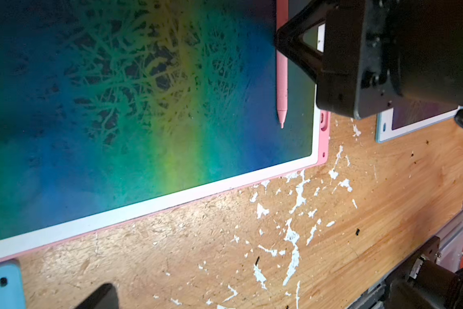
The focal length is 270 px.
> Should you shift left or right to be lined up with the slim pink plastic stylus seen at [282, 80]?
Right
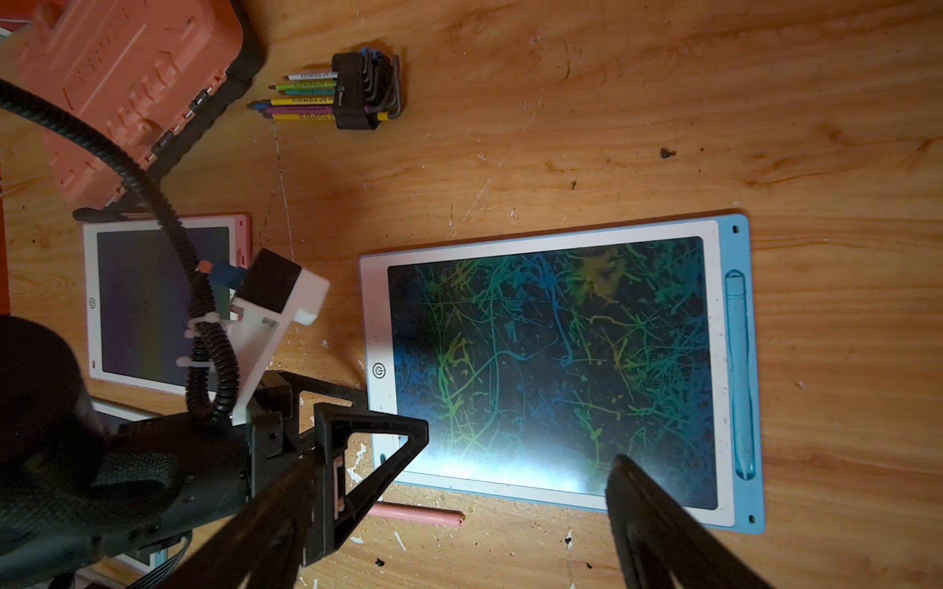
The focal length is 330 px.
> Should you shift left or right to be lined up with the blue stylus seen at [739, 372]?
Right
